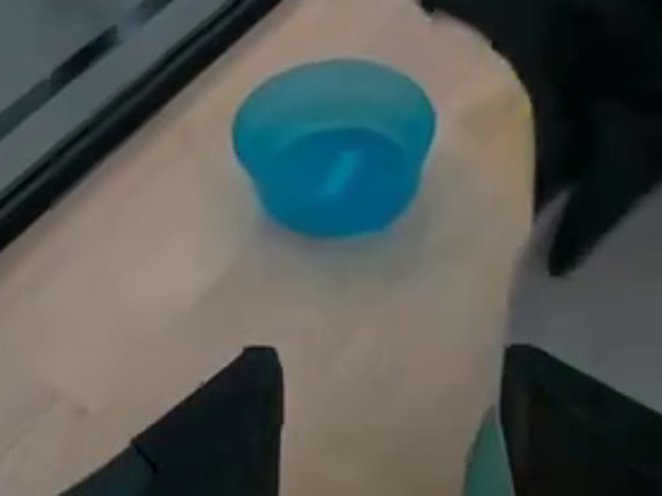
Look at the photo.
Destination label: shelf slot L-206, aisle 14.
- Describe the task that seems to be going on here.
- The gripper seems to be moving to pick up or place a blue bowl.
- Tell me if point (x=413, y=44) is beyond 29 cm from the camera.
- yes
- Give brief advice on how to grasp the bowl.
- Grip the rim gently and keep it level.
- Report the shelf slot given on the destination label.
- The shelf slot is L-206.
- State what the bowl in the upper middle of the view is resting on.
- The bowl is resting on a light tan, wood-like surface.
